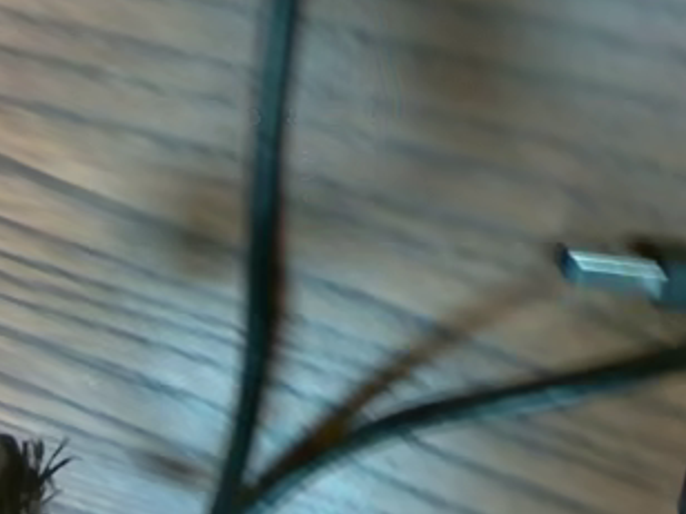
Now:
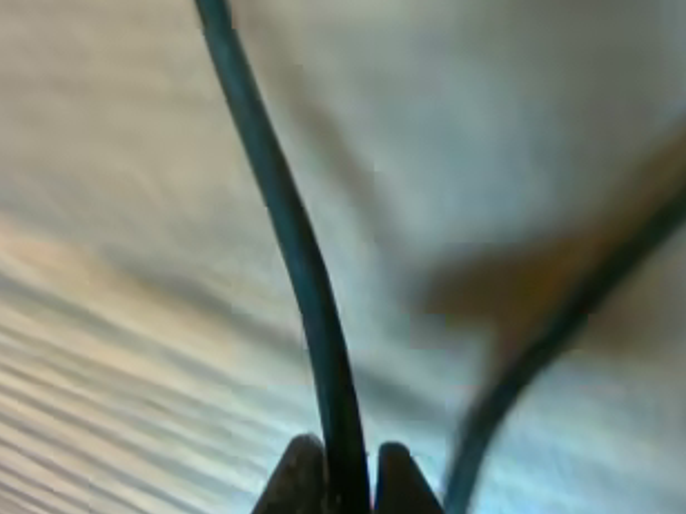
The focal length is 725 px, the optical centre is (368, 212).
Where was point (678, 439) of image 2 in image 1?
[322, 228]
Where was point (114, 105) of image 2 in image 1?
out of view
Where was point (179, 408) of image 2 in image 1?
out of view
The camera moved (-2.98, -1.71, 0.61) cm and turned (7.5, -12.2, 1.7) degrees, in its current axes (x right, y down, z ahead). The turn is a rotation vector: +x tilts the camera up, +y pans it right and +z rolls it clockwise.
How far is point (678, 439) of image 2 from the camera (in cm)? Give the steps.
Match in image 1: (322, 228)
Lens distortion: small
Without the rotation = (322, 228) rotated by (-7.5, 12.2, -1.7) degrees = (480, 324)
Parallax in x = 480 - 678 = -198 px
Pixels from centre = 480 - 368 = 112 px
Depth = (focal length × move right - pixels from centre × move ahead) / parallax = (725 × (-2.98) - 112 × 0.61) / (-198) = (-2160.5 - 68.32) / (-198) = -2228.82 / (-198) = 11.3 cm
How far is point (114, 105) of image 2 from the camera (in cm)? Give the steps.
Match in image 1: out of view, so can't triangulate
Estimated depth ≈ 12.8 cm
